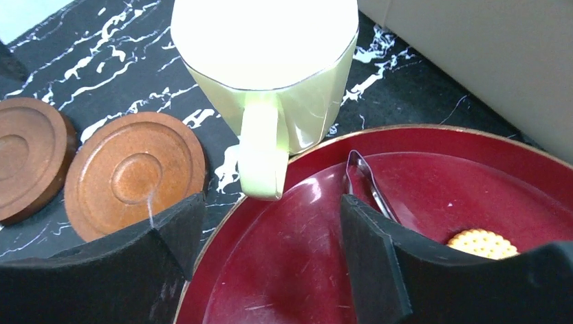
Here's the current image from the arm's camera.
Operator: Check: point 412,135 nearer than 10 centimetres to camera?
Robot: No
Operator: Do you think point 450,55 or point 200,222 is closer to the camera?
Robot: Point 200,222
Operator: is point 490,255 more distant from the lens than point 124,269
Robot: Yes
